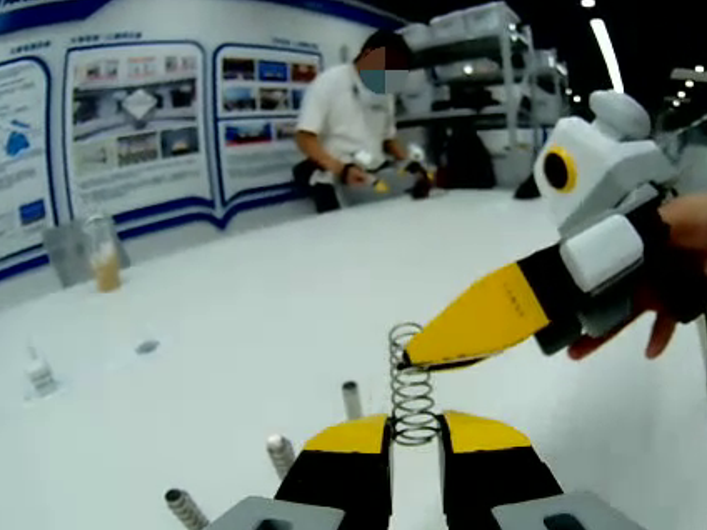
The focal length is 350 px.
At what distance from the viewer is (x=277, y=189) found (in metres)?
2.56

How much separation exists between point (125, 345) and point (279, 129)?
231.4 centimetres

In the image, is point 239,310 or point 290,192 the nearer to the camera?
point 239,310

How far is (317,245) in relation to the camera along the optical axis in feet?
2.91

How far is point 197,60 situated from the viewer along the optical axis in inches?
73.67

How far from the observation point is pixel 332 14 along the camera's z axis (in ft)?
8.26

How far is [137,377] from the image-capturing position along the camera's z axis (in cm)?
35.7

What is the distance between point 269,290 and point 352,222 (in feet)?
1.98

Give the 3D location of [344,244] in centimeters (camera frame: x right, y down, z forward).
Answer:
(-2.3, -5.1, 87.3)

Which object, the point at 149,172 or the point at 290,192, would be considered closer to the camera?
the point at 149,172

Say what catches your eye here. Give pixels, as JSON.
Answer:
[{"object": "spring", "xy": [412, 380]}]

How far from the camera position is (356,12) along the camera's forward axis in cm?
268.4

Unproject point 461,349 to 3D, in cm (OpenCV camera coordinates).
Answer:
(3.5, 2.9, 11.2)

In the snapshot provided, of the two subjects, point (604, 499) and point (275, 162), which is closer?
point (604, 499)

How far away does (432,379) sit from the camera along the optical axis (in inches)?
12.53

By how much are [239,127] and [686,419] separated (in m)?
2.54

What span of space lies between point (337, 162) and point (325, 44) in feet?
6.00

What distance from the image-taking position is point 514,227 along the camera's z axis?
867 mm
